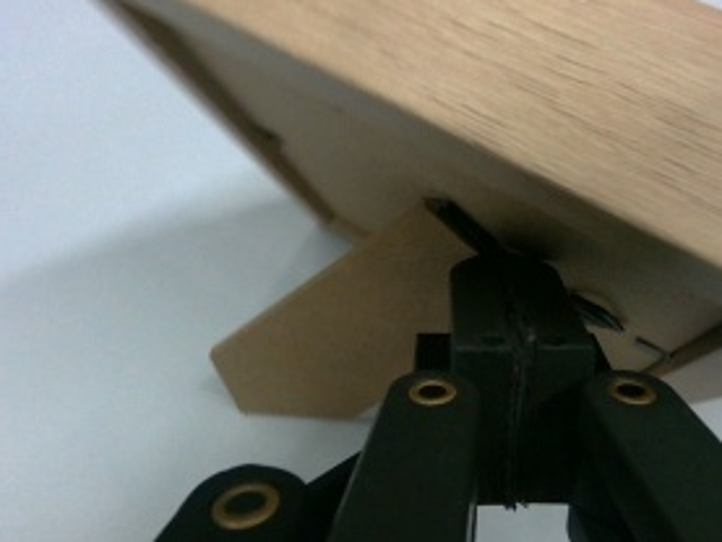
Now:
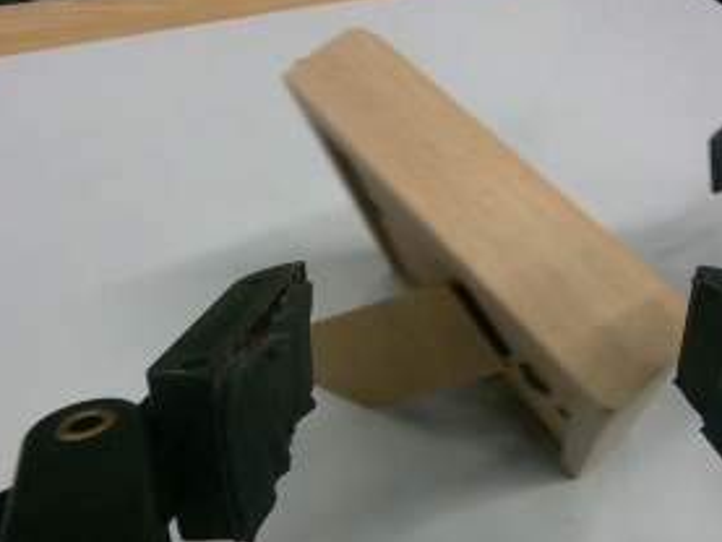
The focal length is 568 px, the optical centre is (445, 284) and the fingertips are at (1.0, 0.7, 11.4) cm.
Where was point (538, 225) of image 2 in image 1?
[594, 26]
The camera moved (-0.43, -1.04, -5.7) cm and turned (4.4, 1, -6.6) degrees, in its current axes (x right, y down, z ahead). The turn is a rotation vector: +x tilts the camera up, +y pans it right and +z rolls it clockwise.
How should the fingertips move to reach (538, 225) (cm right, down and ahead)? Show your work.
Match in image 1: (594, 26)
Lens distortion: small
Corrected for the turn = (594, 26) rotated by (-4.4, -1, 6.6) degrees = (604, 95)
Disparity in y = 95 - 225 = -130 px
Pixels from centre = 95 - 284 = -189 px
Depth = (focal length * move down - pixels from centre * move ahead) / disparity = (568 * (-1.04) - (-189) * (-5.7)) / (-130) = (-590.72 - 1077.3) / (-130) = -1668.02 / (-130) = 12.8 cm
Right of the camera = (x - centre x) * depth / focal length = (538 - 445) * 12.8 / 568 = 2.1 cm
Down from the camera = (y - centre y) * depth / focal length = (225 - 284) * 12.8 / 568 = -1.3 cm
From the fingertips = (right, down, depth) - fingertips = (2.1, -1.3, 12.8) - (1.0, 0.7, 11.4) = (1.1, -2.0, 1.4) cm
Would the fingertips close on that exact spot? no
